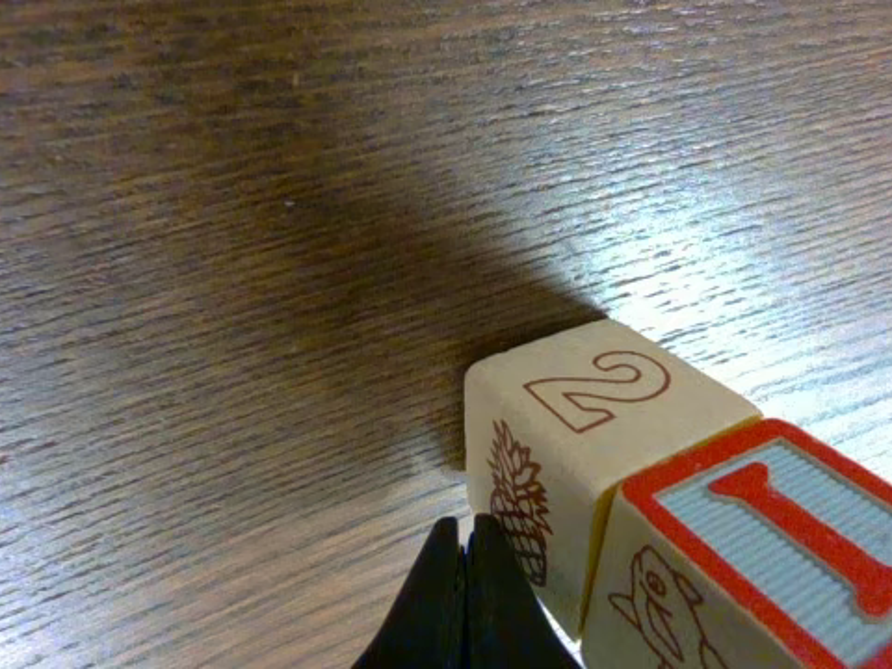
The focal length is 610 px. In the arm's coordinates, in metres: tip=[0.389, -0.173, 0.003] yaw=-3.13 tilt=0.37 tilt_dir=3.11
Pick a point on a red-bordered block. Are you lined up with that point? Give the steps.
Red-bordered block: pixel (876, 588)
Where the gripper would land: (438, 493)
Offset right in the picture ≈ 0.028 m
Offset up in the picture ≈ 0.025 m, ignoring height (the point only appears below the landing spot because of the viewpoint)
Picture right, in the arm's axes = (cos(yaw), sin(yaw)) = (cos(-3.13), sin(-3.13)) = (-1.000, -0.012)
Picture up, in the arm's axes = (-sin(yaw), cos(yaw)) = (0.012, -1.000)
Move = offset right · picture right + offset up · picture up = 0.028 · (-1.000, -0.012) + 0.025 · (0.012, -1.000) = (-0.028, -0.025) m
Target = tip + move = (0.389, -0.173) + (-0.028, -0.025) = (0.361, -0.198) m
Length of the move = √((-0.028)² + (-0.025)²) = 0.038 m
Lined up (within 0.02 m)? 0.038 ≥ 0.02, so no
